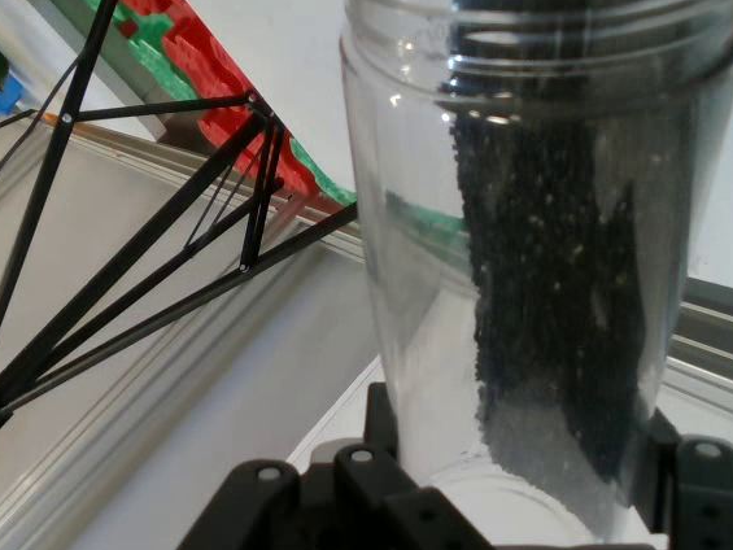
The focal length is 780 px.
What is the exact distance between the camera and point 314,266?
1.120 m

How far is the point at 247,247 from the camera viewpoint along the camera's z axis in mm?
817

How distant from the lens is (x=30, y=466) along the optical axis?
112.1cm

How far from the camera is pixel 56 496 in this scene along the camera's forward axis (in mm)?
1076

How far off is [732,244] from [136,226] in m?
1.275

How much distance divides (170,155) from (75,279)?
0.993 ft

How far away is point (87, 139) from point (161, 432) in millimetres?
1093

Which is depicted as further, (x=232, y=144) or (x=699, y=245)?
(x=232, y=144)

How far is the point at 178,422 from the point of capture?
1.061 m

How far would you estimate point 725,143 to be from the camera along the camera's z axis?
13.88 inches

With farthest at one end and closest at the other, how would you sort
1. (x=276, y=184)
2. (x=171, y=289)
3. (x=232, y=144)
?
1. (x=171, y=289)
2. (x=276, y=184)
3. (x=232, y=144)

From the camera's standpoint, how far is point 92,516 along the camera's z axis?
1.034 metres

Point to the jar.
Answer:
[553, 232]

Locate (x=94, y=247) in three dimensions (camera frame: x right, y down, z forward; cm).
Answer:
(-54.3, -5.6, 156.6)

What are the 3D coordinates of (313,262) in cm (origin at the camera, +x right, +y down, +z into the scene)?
(-7.7, -1.8, 112.8)

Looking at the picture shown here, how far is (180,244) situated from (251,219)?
0.516 metres

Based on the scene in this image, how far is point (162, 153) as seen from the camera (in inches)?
62.24

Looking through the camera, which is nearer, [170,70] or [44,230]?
[170,70]
